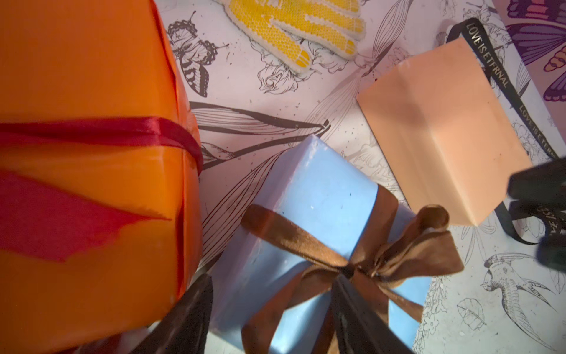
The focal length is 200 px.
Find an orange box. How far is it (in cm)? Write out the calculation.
Location: (451, 146)
Edge pixels: (405, 60), (487, 216)
Apparent span = sqrt((487 - 405)^2 + (216 - 60)^2) = 176 px
Real span ≈ 16.4 cm
Distance = focal length * real span / apparent span = 200 * 16.4 / 176 = 18.6 cm
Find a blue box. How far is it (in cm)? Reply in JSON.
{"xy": [315, 189], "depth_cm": 13.0}
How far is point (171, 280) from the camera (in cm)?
7.4
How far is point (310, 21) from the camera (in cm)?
25.1
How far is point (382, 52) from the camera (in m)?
0.284
